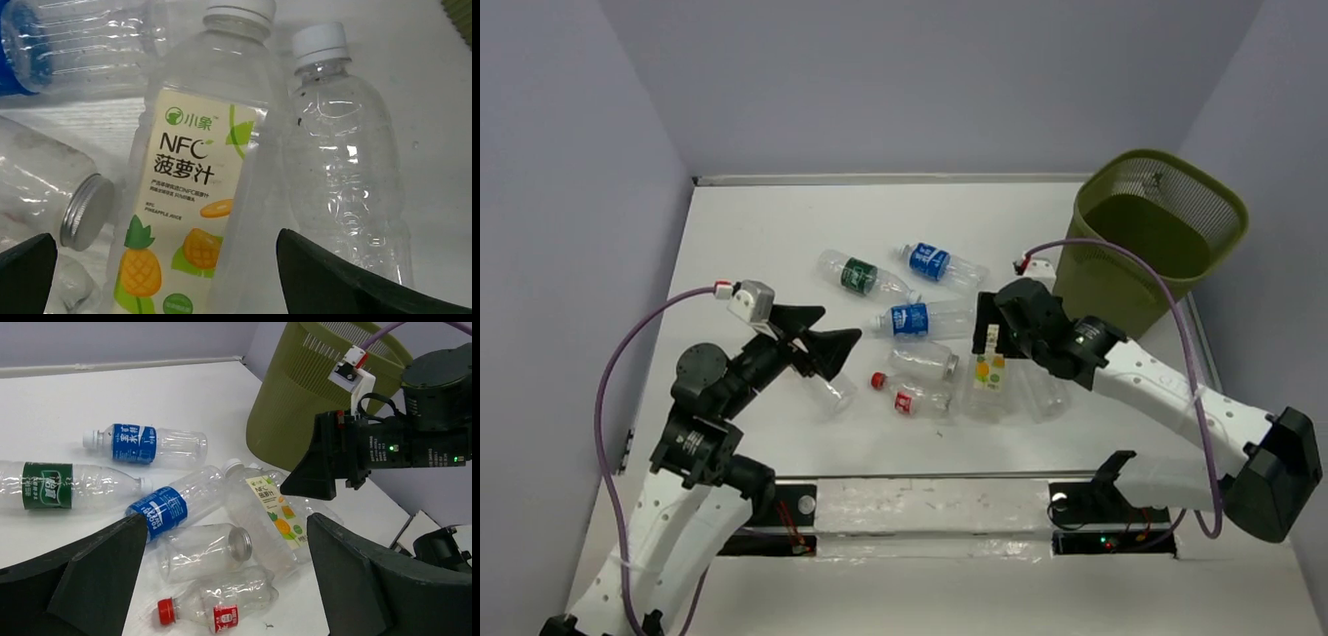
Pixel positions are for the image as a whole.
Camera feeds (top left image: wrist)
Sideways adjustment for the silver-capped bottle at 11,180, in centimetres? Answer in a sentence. The left/right gap between the gripper fingers and the silver-capped bottle at 11,180 measures 10.5 cm to the left.
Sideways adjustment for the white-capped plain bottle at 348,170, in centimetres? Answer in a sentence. The left/right gap between the gripper fingers and the white-capped plain bottle at 348,170 measures 10.3 cm to the right.
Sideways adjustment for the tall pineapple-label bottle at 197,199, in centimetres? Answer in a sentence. The left/right gap between the gripper fingers and the tall pineapple-label bottle at 197,199 measures 1.5 cm to the right.
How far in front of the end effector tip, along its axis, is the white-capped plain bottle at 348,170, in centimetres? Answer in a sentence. The approach depth from the fingertips to the white-capped plain bottle at 348,170 is about 7.1 cm.
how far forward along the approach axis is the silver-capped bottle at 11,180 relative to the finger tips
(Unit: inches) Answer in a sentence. The along-axis distance from the fingertips to the silver-capped bottle at 11,180 works out to 3.5 in.
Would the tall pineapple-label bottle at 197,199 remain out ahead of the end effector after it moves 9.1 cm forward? nope
